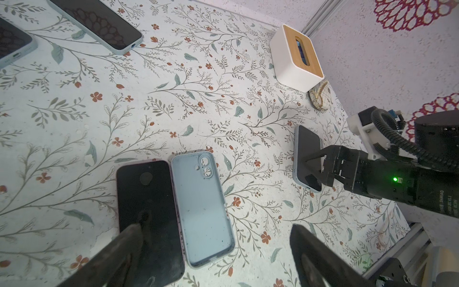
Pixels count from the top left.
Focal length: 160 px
the tissue box located at x=298, y=72 z-depth = 434 mm
the phone case located at x=203, y=215 - width = 75 mm
